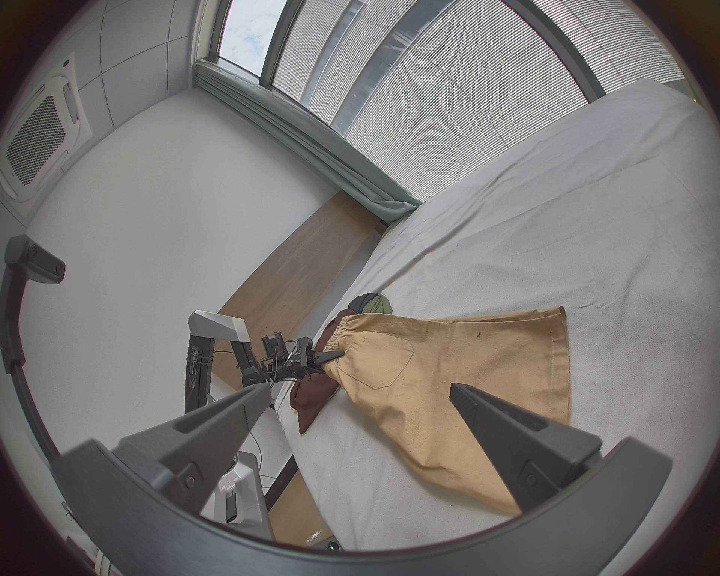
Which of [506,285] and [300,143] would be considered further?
[300,143]

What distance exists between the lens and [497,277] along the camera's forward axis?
0.337 meters

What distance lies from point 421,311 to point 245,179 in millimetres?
1375

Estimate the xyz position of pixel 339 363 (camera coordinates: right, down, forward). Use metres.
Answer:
(-0.044, 0.162, 0.405)

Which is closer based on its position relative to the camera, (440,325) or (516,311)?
(516,311)

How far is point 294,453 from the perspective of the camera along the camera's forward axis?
441mm

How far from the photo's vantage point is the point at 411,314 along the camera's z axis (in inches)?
19.77

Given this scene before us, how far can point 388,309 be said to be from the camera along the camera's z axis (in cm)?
59.9

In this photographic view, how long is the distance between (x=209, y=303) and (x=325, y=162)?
1172 mm

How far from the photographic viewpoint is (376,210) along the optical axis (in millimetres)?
1332

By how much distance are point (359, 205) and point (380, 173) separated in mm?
320

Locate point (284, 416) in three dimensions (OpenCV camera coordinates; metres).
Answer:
(-0.299, 0.508, 0.663)

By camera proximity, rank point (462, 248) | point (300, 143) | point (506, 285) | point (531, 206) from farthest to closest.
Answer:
point (300, 143) → point (462, 248) → point (531, 206) → point (506, 285)

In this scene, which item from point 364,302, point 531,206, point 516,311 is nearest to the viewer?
point 516,311

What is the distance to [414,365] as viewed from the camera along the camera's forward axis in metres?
0.336

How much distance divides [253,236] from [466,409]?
1.261 meters

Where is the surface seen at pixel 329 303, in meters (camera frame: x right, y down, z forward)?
(-0.185, 0.086, 1.167)

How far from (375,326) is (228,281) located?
3.026ft

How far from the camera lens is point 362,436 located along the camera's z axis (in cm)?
33.0

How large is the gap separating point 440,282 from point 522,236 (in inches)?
9.01

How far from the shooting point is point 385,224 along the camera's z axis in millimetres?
1492

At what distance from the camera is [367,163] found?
1.151m

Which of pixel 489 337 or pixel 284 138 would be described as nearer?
pixel 489 337
